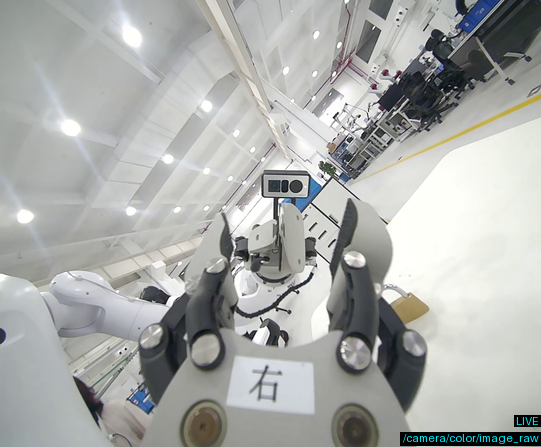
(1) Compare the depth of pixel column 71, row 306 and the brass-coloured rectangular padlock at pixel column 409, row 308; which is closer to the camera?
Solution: The brass-coloured rectangular padlock at pixel column 409, row 308.
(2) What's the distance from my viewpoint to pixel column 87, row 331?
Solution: 43.4 cm.
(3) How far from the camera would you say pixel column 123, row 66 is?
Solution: 274.7 cm.
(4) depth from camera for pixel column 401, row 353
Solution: 6.8 cm.
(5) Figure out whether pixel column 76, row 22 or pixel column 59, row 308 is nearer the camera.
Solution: Pixel column 59, row 308.
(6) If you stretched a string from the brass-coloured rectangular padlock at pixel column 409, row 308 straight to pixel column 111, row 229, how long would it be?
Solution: 599.3 cm.
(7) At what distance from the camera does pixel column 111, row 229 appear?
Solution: 469.7 cm.
